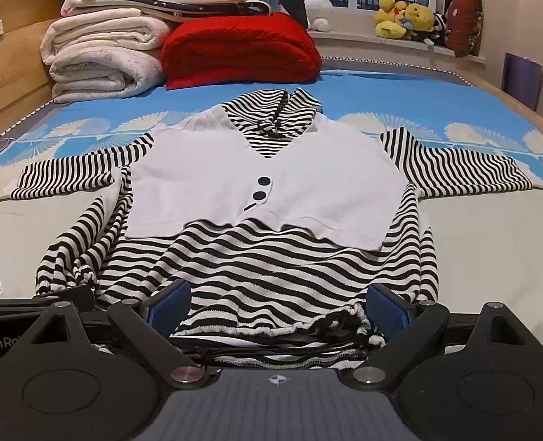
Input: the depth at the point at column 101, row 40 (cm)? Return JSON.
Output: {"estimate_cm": 92.7}
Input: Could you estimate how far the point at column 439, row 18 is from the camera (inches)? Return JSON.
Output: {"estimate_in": 49.6}
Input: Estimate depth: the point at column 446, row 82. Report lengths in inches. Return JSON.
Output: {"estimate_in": 44.8}
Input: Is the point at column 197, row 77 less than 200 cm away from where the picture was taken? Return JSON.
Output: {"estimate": true}
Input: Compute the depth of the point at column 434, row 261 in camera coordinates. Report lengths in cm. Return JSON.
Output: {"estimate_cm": 31.9}
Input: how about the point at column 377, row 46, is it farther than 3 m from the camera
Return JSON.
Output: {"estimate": false}
